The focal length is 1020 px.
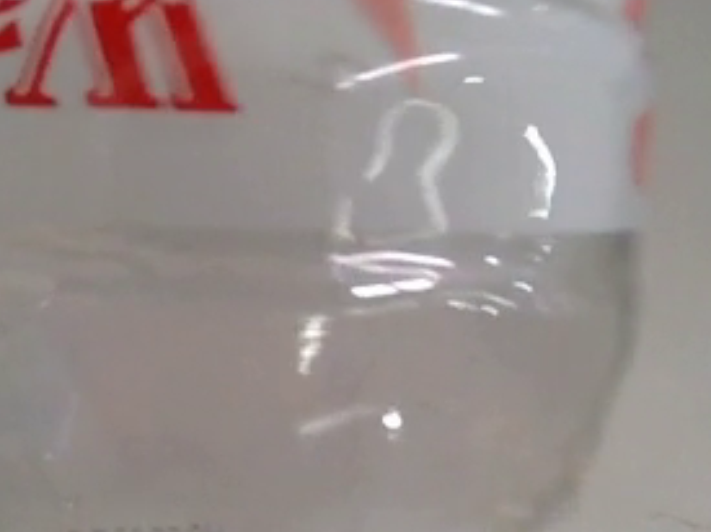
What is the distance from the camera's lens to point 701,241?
12.15 inches

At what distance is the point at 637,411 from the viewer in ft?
0.91

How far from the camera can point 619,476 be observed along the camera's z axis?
0.872 feet

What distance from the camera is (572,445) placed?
0.27 metres

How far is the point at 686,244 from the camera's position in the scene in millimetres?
307

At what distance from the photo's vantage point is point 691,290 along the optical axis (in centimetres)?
29.9

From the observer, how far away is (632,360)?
284 millimetres

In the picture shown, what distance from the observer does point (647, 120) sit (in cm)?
32.6
